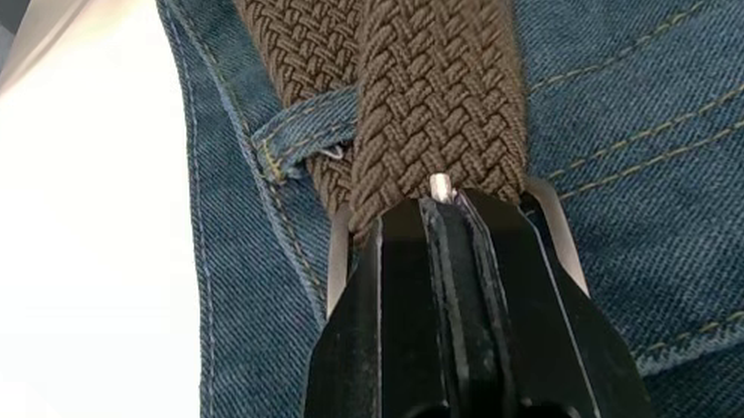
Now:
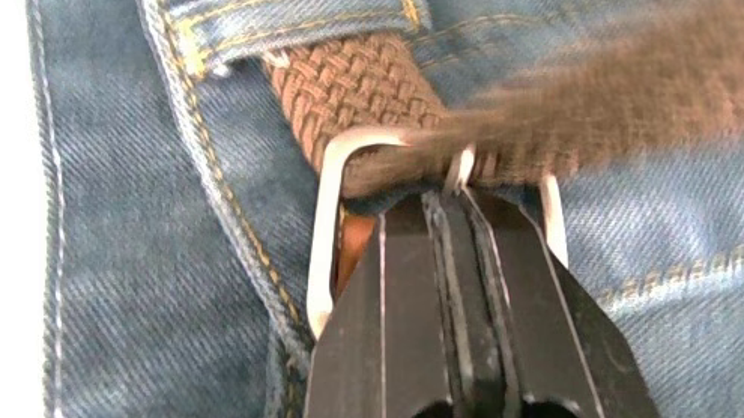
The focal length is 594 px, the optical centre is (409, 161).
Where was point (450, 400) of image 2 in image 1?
on the gripper
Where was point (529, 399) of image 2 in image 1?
on the gripper
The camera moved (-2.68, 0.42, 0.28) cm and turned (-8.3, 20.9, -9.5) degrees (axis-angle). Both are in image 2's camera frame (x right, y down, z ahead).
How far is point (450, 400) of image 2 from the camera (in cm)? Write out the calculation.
Same point in image 1: it moves with the camera, so can't triangulate
Depth: about 5.6 cm
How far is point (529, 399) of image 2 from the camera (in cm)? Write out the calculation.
Same point in image 1: it moves with the camera, so can't triangulate
Depth: about 5.6 cm
